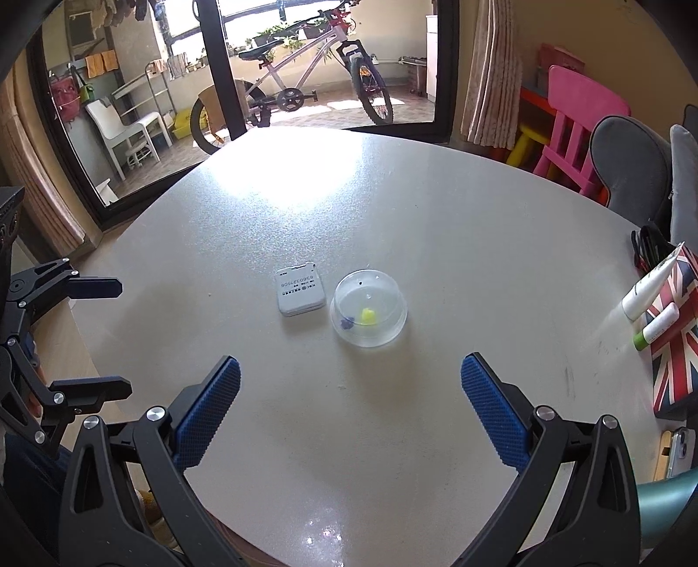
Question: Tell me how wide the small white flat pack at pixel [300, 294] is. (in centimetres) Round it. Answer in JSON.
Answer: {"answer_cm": 4}

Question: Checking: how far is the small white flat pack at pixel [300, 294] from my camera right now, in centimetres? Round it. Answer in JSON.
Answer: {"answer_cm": 22}

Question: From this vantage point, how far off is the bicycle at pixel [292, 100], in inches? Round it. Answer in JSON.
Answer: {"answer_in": 48}

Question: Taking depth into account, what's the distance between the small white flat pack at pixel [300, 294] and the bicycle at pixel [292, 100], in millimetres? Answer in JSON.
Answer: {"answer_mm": 1447}

